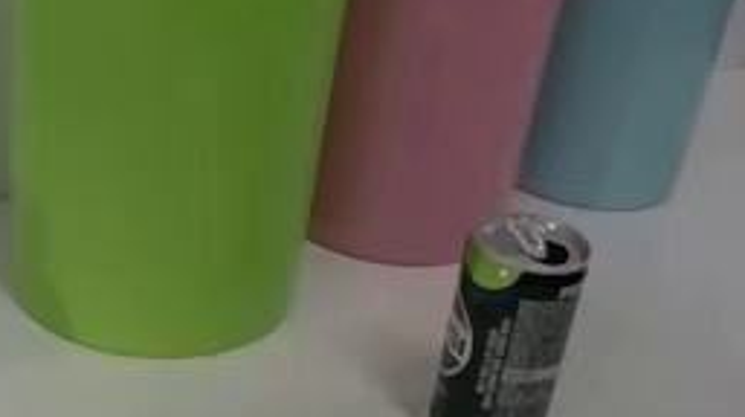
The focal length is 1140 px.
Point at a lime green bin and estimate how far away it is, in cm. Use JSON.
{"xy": [175, 44], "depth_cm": 45.4}
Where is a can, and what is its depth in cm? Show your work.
Location: (520, 291)
Edge pixels: (451, 322), (563, 352)
Size in pixels = √((563 − 451)² + (352 − 322)²) = 116 px
Real size ≈ 4.7 cm
Depth = focal length × real size / size in pixels = 1140 × 4.7 / 116 = 46.2 cm
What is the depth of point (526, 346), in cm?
45.7
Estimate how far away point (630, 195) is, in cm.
72.6
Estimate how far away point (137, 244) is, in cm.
49.5
